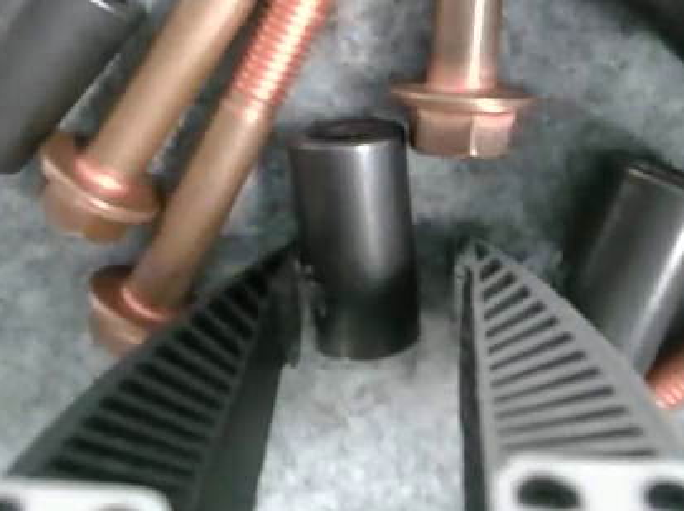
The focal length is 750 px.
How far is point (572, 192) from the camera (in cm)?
12.4
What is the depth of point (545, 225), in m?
0.126
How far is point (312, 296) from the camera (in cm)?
12.2
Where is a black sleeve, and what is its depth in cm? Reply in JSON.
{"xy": [355, 232], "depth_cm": 11.6}
